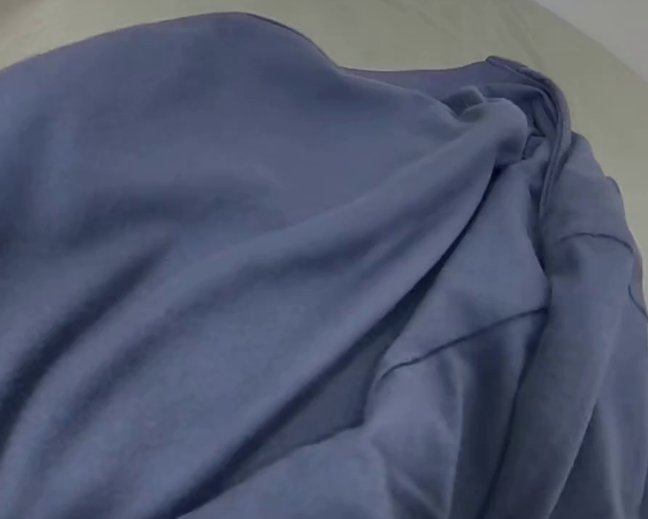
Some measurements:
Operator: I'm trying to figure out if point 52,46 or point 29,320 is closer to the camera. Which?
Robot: point 29,320
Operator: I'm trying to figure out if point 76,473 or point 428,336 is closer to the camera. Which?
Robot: point 76,473
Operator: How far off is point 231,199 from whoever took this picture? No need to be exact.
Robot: around 10 centimeters
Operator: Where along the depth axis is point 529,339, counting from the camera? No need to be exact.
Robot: around 11 centimeters
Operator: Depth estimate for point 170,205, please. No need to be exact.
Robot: around 9 centimeters
